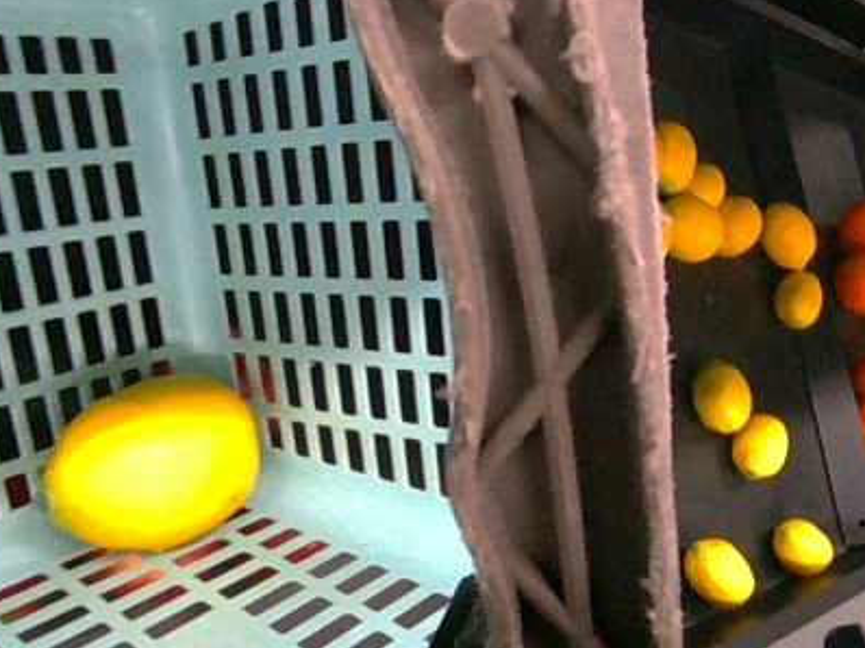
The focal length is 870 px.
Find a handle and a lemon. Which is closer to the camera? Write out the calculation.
Handle: at (509, 318), depth: about 6.8 cm
Lemon: at (153, 464), depth: about 30.1 cm
Compare the depths: 6.8 < 30.1
Closer: handle
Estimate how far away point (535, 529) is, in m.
0.069
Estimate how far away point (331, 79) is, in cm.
27.7
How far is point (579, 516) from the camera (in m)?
0.068
